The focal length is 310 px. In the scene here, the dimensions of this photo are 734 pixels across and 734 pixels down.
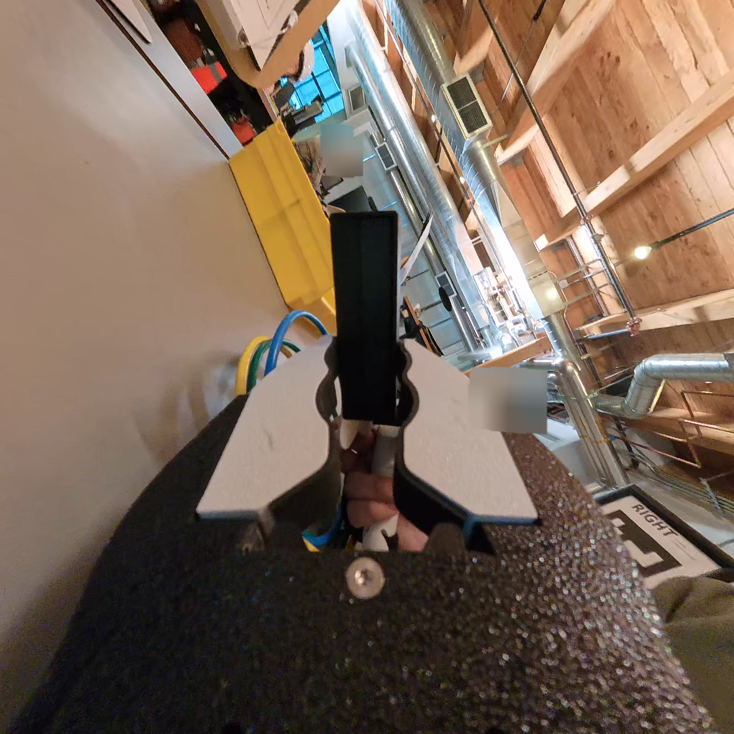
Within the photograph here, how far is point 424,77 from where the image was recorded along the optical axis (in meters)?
3.760

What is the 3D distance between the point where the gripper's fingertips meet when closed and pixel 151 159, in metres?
0.248

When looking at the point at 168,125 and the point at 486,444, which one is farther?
the point at 168,125

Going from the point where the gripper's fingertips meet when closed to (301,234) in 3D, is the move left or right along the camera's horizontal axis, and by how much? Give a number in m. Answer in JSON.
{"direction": "left", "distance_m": 0.093}

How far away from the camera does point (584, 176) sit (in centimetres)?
327.0

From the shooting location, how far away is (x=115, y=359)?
130mm

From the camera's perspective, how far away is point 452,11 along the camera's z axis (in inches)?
157.14

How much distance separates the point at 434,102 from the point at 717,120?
2835mm

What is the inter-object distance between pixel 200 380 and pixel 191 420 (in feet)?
0.099

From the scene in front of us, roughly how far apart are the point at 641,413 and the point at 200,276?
12.785 ft

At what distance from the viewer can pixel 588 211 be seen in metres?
2.896

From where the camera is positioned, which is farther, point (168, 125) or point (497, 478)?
point (168, 125)

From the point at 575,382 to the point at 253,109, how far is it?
3.766m

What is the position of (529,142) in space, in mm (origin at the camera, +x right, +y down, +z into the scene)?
(2009, -2780, 3812)

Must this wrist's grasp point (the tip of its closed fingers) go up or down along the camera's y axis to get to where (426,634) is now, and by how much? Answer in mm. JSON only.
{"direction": "down", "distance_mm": 48}

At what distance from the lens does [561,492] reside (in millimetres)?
66

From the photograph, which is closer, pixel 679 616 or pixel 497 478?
pixel 497 478

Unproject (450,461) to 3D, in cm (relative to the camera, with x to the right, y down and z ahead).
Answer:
(2.0, 2.2, 7.3)

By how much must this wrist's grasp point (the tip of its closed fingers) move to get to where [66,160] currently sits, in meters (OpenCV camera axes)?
(-0.150, -0.093, 0.010)

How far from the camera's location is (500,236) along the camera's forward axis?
376.8 cm

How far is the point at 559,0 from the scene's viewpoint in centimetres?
274.2

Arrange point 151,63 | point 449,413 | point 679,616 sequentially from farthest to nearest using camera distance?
1. point 151,63
2. point 679,616
3. point 449,413

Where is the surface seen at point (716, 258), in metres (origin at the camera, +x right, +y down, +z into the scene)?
(2.774, -0.864, 2.447)

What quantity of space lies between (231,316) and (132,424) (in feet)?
0.477

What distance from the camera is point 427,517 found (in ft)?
0.230

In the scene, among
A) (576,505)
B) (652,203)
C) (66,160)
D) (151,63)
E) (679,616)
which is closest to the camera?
(576,505)

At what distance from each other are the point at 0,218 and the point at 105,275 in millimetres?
37
